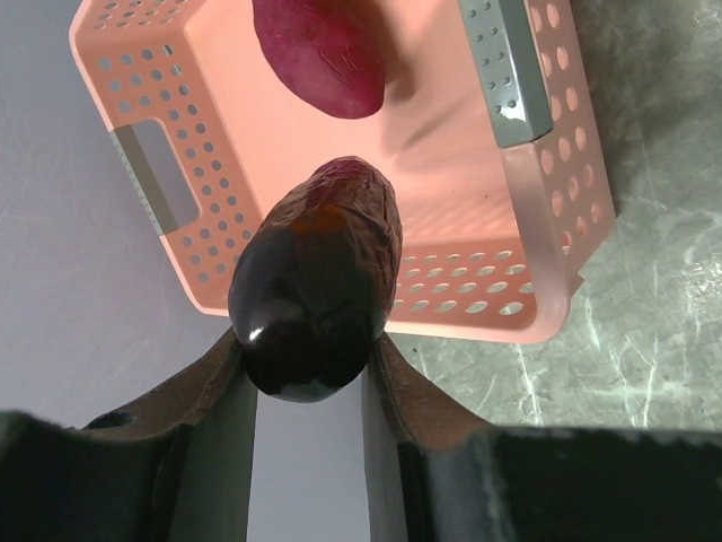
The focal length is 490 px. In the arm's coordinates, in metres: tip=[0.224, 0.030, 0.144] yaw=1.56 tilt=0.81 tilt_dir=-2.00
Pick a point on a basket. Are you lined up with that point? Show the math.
Basket: pixel (536, 282)
Spot straight below the gripper: (525, 198)
Gap right in the picture ≈ 0.042 m
Gap up in the picture ≈ 0.012 m, after correcting for the viewing angle (in raw pixels, the point is below the landing spot)
Picture right, in the arm's axes = (cos(yaw), sin(yaw)) = (cos(1.56), sin(1.56)) = (0.011, 1.000)
Picture up, in the arm's axes = (-sin(yaw), cos(yaw)) = (-1.000, 0.011)
Move = gap right * picture right + gap up * picture up = 0.042 * (0.011, 1.000) + 0.012 * (-1.000, 0.011) = (-0.012, 0.042) m
Target = tip + move = (0.224, 0.030) + (-0.012, 0.042) = (0.212, 0.072) m
Distance to move = sqrt((-0.012)^2 + 0.042^2) = 0.044 m
Lined up (within 0.02 m)? 0.044 >= 0.02, so no
